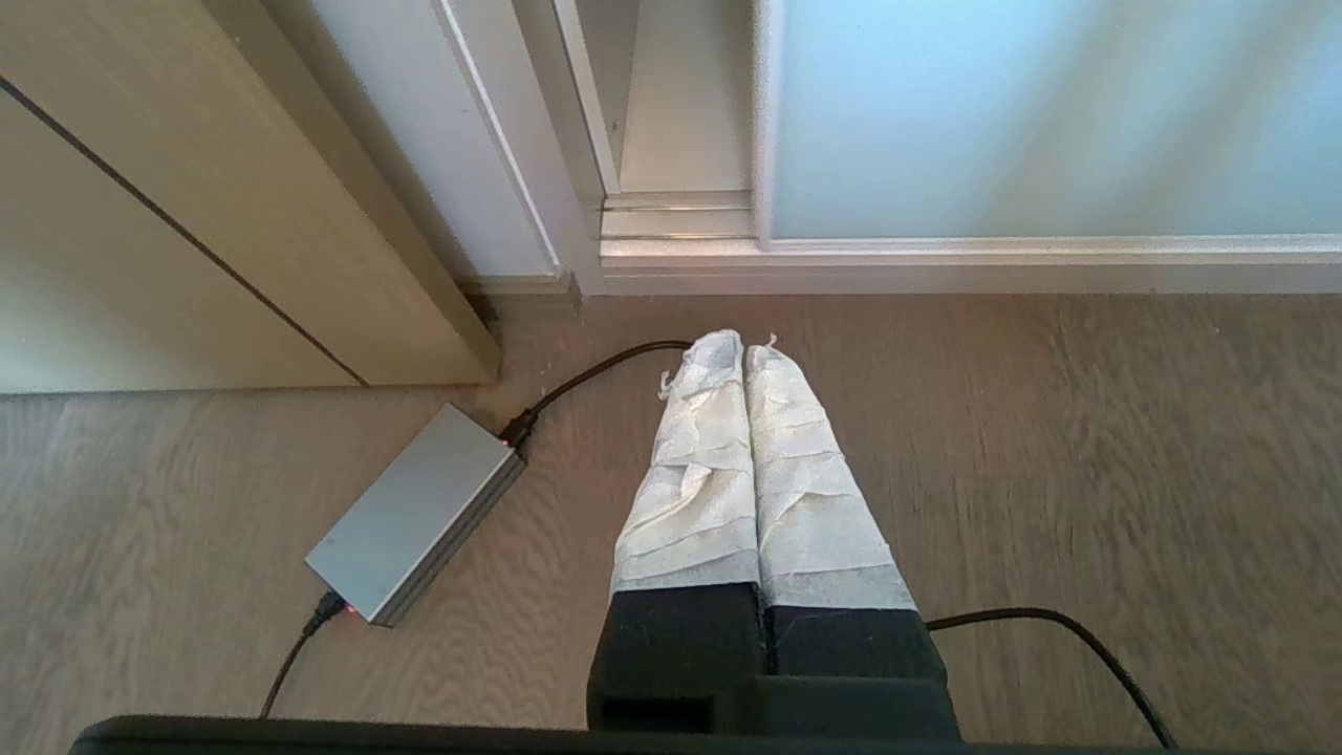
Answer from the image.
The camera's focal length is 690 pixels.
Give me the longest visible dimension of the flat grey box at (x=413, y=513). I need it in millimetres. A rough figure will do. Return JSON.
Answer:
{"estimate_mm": 207}
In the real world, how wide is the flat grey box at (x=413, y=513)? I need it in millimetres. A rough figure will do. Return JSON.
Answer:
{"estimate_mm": 110}
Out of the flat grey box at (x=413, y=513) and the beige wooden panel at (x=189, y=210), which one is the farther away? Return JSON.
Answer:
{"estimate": "flat grey box"}
